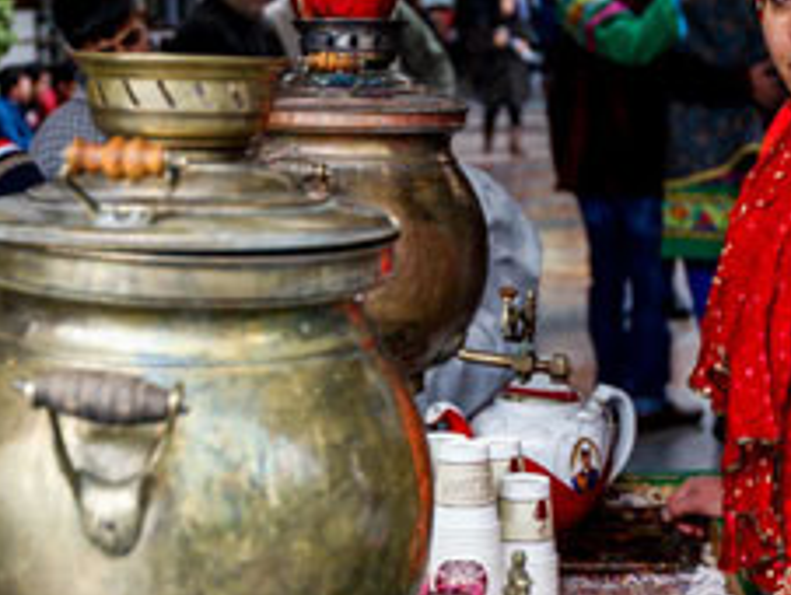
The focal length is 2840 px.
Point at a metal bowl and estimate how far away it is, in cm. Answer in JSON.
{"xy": [180, 96], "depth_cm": 238.7}
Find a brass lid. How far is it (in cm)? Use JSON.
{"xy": [183, 215], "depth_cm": 229.4}
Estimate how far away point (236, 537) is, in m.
2.245
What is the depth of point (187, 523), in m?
2.238
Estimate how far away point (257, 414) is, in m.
2.259
